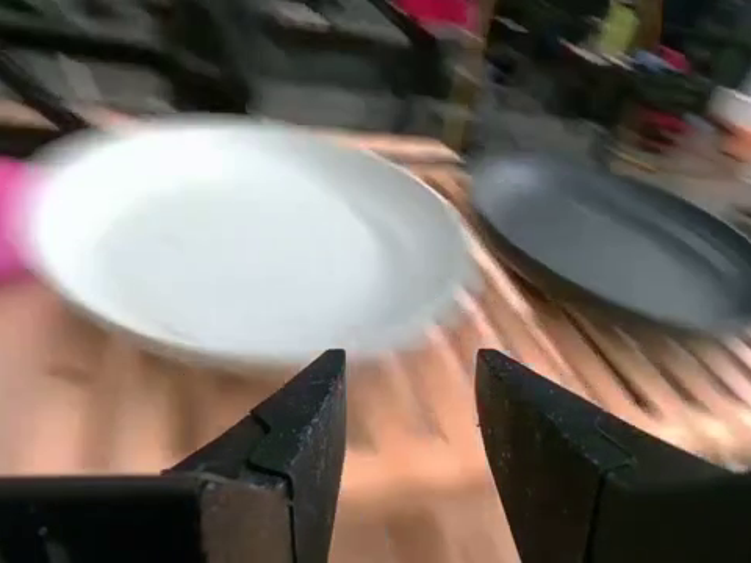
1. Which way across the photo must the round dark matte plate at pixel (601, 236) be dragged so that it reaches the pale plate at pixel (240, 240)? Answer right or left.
left
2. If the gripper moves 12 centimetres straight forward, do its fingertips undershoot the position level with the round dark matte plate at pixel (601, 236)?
Yes.
